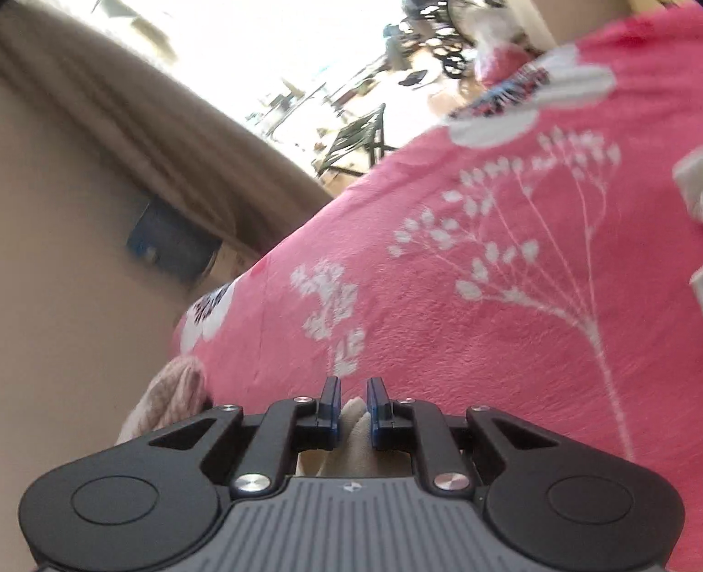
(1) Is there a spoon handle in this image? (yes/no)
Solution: No.
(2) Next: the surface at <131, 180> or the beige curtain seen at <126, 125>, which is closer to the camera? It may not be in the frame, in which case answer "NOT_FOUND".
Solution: The beige curtain seen at <126, 125> is closest.
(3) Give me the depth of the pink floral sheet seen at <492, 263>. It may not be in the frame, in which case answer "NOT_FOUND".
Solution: About 21.7 cm from the camera.
